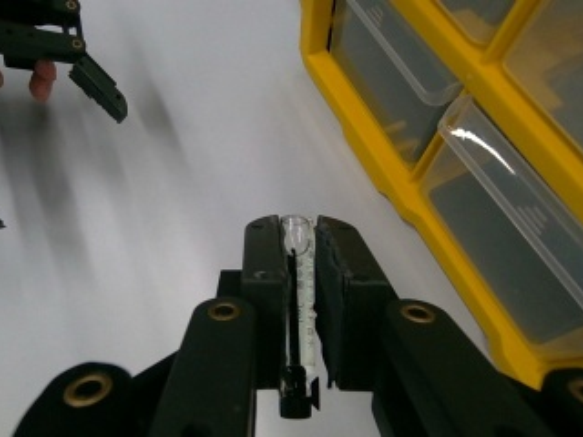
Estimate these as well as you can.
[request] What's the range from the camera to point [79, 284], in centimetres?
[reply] 24.1 cm
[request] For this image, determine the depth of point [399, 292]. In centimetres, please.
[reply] 24.8 cm
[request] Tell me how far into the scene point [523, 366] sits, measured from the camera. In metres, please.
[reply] 0.214 m
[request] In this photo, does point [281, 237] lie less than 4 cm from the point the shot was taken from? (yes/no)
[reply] no
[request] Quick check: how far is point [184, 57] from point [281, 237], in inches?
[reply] 10.9 in
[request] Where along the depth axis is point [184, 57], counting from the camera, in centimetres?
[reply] 31.9 cm
